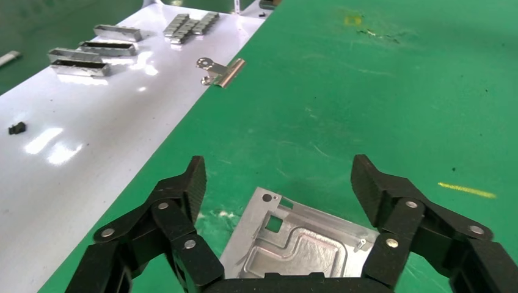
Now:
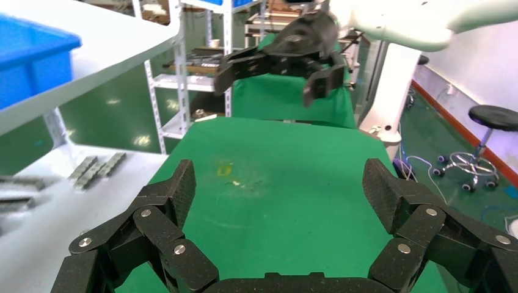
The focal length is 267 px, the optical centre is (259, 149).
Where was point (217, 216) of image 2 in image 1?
[354, 61]
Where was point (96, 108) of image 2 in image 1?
out of view
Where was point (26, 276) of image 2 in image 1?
[140, 110]
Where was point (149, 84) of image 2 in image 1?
out of view
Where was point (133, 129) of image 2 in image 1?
hidden
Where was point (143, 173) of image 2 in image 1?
[240, 33]
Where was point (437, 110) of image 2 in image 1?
out of view
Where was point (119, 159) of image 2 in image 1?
[213, 18]
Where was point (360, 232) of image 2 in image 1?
out of view
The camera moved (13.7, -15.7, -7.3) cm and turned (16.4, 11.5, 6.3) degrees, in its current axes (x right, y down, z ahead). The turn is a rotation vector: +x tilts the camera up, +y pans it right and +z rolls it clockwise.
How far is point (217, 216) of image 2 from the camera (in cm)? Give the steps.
In image 1: (354, 61)
Lens distortion: small
Corrected for the turn = (354, 61) rotated by (-16.4, -11.5, -6.3) degrees = (288, 137)
Shift in y = 137 - 216 = -79 px
Pixels from centre = 137 - 149 = -12 px
Depth = (focal length · move down - pixels from centre · move ahead) / shift = (267 · (-15.7) - (-12) · (-7.3)) / (-79) = (-4191.9 - 87.6) / (-79) = -4279.5 / (-79) = 54.2 cm
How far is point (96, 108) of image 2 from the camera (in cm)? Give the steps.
In image 1: out of view, so can't triangulate
Depth ≈ 270.2 cm
